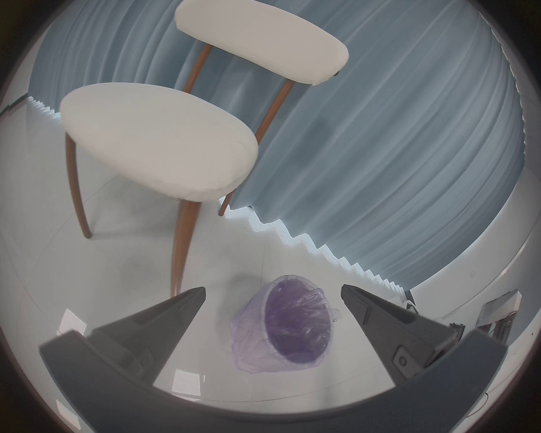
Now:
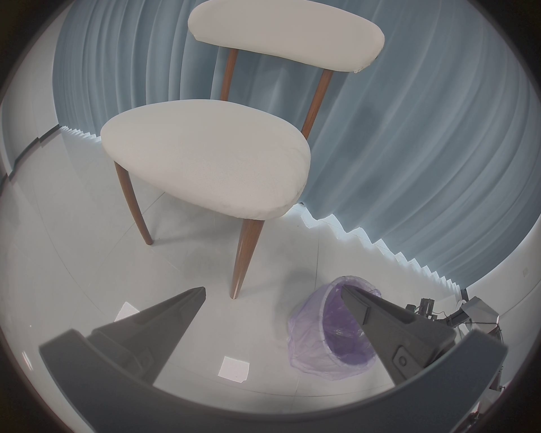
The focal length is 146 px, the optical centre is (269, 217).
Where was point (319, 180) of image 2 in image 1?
[269, 184]
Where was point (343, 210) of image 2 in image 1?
[290, 216]
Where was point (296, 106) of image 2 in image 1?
[256, 111]
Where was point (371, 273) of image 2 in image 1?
[316, 276]
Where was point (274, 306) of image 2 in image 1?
[219, 309]
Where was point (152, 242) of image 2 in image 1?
[91, 235]
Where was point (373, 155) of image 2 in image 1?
[320, 165]
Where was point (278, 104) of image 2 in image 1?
[238, 105]
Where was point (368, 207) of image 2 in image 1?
[313, 213]
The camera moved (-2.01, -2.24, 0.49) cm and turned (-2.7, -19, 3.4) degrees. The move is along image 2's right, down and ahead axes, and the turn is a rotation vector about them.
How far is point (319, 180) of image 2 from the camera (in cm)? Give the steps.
In image 1: (269, 184)
Lens distortion: small
With the camera's turn undone = (269, 184) rotated by (2.7, 19, -3.4) degrees = (317, 173)
Disparity in y = 173 - 180 = -7 px, too small to triangulate
Estimated depth ≈ 65.2 cm
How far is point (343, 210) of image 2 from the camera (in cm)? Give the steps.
In image 1: (290, 216)
Lens distortion: small
With the camera's turn undone = (290, 216) rotated by (2.7, 19, -3.4) degrees = (344, 206)
Disparity in y = 206 - 210 = -4 px, too small to triangulate
Estimated depth ≈ 73.3 cm
